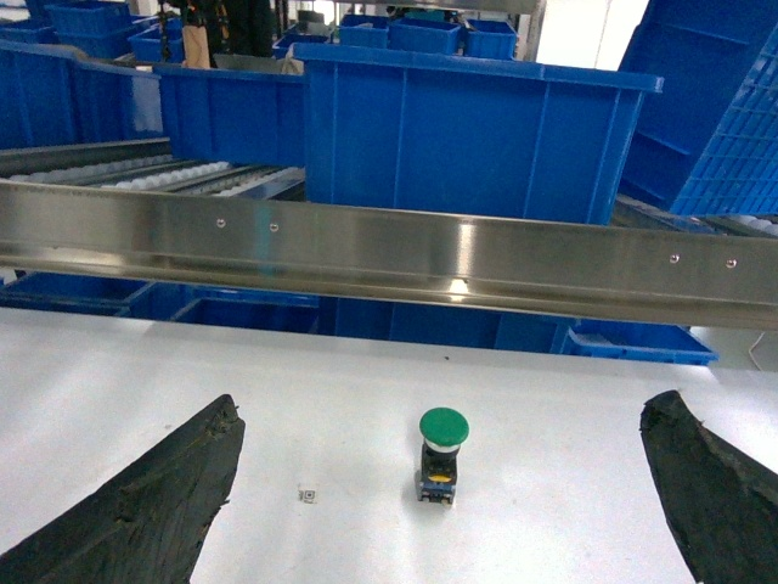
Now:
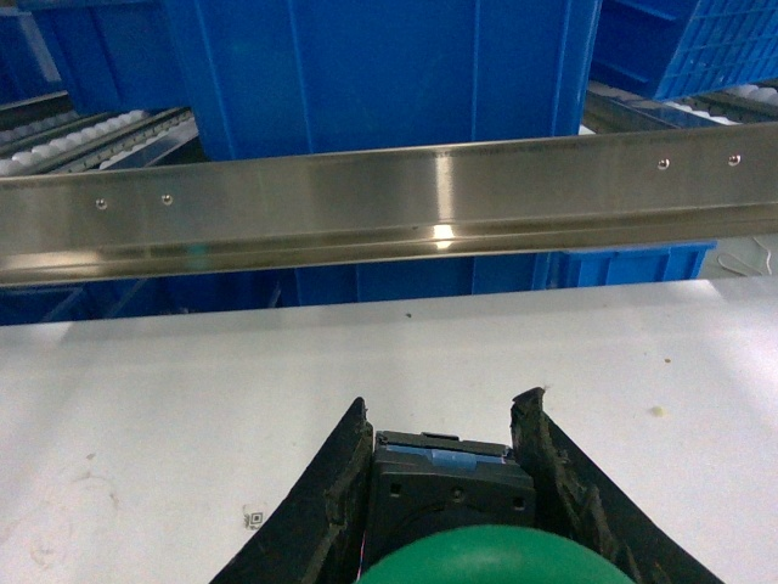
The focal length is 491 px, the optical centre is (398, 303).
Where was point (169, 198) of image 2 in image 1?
[276, 227]
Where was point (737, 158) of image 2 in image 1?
[733, 263]
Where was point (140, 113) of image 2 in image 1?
[226, 164]
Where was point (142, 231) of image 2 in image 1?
[246, 250]
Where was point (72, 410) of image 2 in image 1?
[153, 390]
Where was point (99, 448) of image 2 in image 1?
[175, 422]
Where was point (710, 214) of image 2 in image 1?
[710, 306]
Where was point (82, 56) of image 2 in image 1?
[190, 114]
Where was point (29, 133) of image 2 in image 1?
[134, 166]
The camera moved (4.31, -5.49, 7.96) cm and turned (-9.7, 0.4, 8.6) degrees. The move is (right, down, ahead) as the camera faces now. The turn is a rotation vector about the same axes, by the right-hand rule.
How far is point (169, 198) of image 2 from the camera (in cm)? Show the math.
Match in image 1: (276, 227)
Lens distortion: small
With the camera's turn undone = (276, 227) rotated by (9.7, -0.4, -8.6) degrees = (251, 159)
Parallax in x = 251 - 169 = 82 px
Pixels from centre = 251 - 398 = -147 px
Depth = (focal length * move right - pixels from centre * move ahead) / parallax = (491 * 4.31 - (-147) * 7.96) / 82 = (2116.21 - (-1170.12)) / 82 = 3286.33 / 82 = 40.1 cm
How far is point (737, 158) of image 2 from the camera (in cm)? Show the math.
Match in image 1: (733, 263)
Lens distortion: small
With the camera's turn undone = (733, 263) rotated by (9.7, -0.4, -8.6) degrees = (724, 126)
Parallax in y = 126 - 158 = -32 px
Pixels from centre = 126 - 303 = -177 px
Depth = (focal length * move down - pixels from centre * move ahead) / parallax = (491 * (-5.49) - (-177) * 7.96) / (-32) = (-2695.59 - (-1408.92)) / (-32) = -1286.67 / (-32) = 40.2 cm
